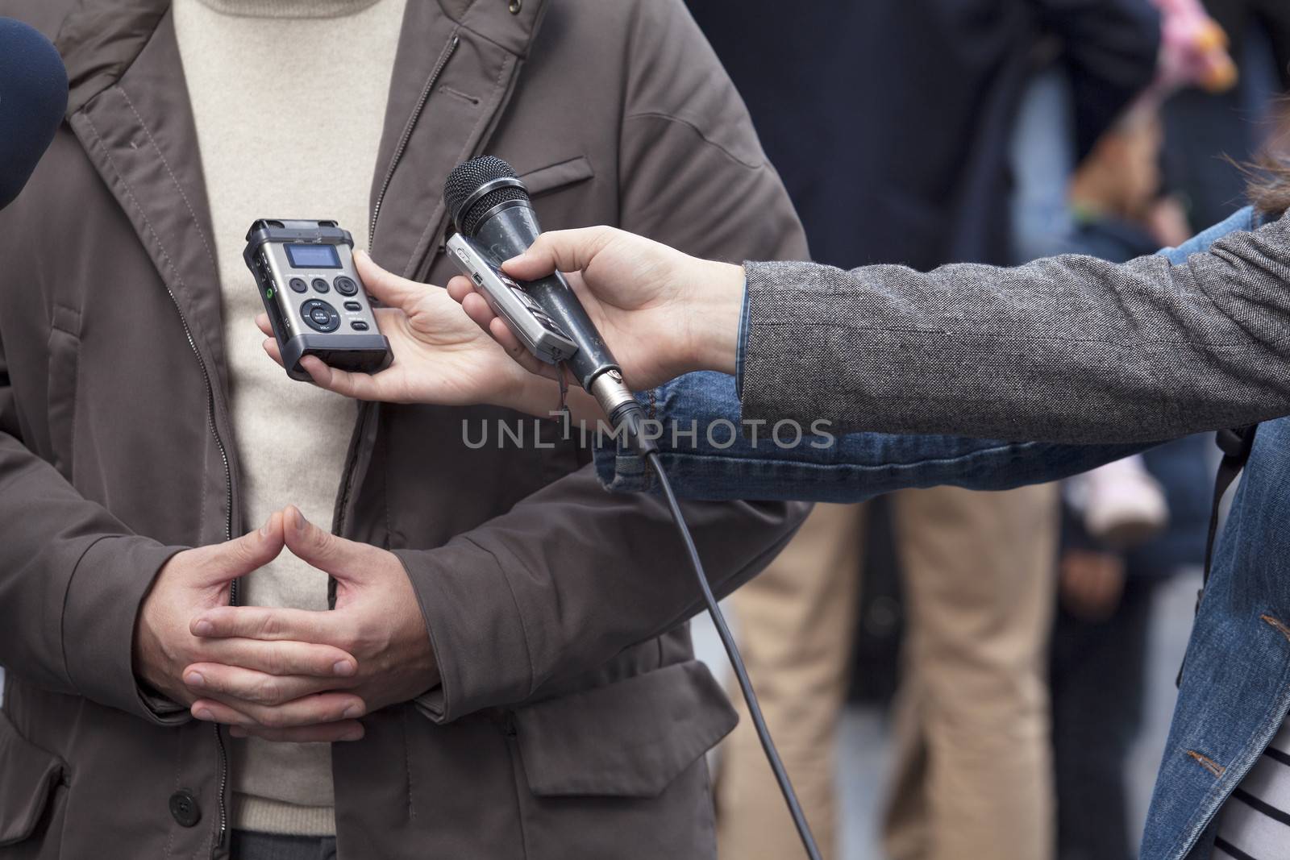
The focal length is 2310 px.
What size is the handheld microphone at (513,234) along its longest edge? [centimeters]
about 18.6 centimeters
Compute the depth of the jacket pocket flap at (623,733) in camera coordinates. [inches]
about 57.6 inches
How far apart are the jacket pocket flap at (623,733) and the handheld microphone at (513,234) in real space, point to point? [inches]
about 13.2 inches
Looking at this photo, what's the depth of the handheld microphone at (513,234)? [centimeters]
about 133.5 centimeters
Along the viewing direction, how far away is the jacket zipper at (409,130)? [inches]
about 57.1 inches
